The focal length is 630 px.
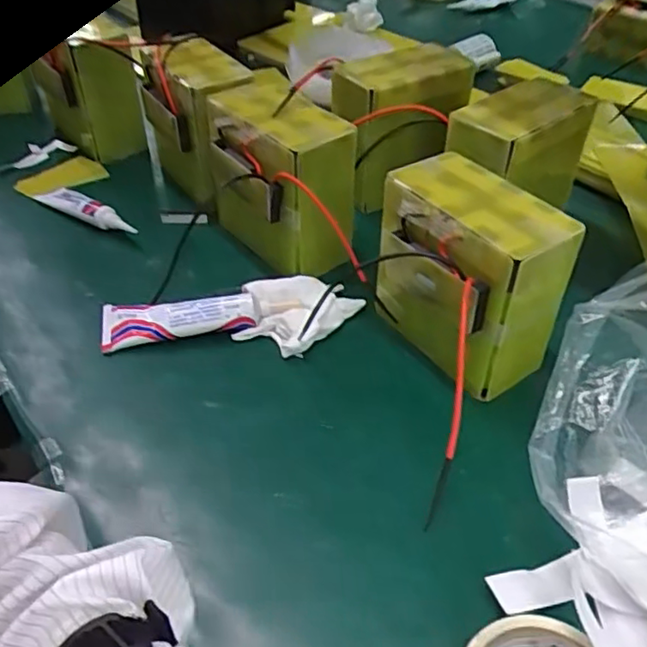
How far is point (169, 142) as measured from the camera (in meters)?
0.676

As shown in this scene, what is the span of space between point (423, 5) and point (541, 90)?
0.582 m

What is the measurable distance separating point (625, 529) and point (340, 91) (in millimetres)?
472

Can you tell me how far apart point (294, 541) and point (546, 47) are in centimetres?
104.0

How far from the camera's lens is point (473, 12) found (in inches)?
43.51

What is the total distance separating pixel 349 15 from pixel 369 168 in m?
0.459

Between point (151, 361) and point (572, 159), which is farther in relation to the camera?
point (572, 159)

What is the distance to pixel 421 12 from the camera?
1.100 m

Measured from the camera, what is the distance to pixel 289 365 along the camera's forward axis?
541 millimetres

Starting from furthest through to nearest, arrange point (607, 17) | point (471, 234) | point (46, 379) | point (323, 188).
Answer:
point (607, 17), point (323, 188), point (46, 379), point (471, 234)

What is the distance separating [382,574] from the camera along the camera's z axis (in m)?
0.404

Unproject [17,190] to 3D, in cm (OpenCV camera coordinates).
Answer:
(-33.4, -14.5, 69.1)

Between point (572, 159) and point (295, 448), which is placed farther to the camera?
point (572, 159)

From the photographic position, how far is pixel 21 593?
10.92 inches

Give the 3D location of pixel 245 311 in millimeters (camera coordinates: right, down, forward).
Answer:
(-67, -10, 545)

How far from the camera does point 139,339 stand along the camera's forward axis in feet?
1.758

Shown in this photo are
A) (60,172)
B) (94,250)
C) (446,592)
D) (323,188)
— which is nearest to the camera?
(446,592)

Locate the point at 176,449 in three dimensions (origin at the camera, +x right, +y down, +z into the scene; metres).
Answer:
(-0.110, 0.094, 0.474)

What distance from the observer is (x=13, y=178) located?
0.692 metres

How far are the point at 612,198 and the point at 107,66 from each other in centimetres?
58.5

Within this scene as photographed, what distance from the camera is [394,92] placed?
612mm

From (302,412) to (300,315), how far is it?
0.093 m

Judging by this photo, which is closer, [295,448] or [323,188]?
[295,448]
